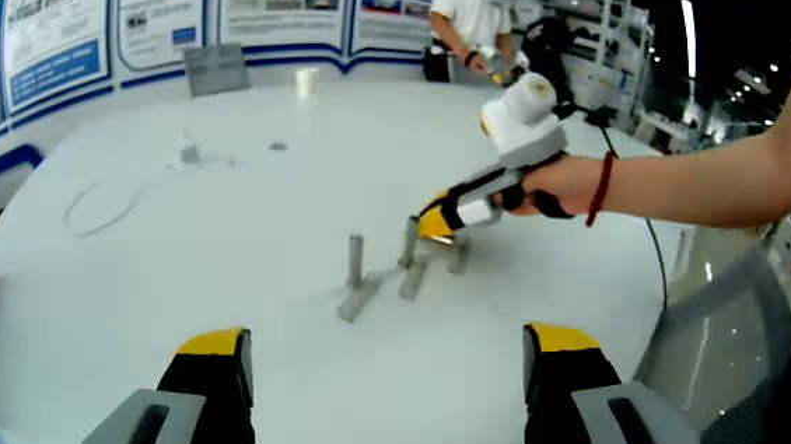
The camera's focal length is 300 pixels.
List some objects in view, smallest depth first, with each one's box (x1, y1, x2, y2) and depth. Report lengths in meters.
red bracelet: [587, 151, 615, 227], 0.207 m
gray metal cylinder: [347, 234, 363, 290], 0.258 m
gray metal cylinder: [399, 217, 419, 269], 0.269 m
small white plug: [175, 136, 200, 165], 0.414 m
white paper cup: [295, 67, 319, 97], 0.866 m

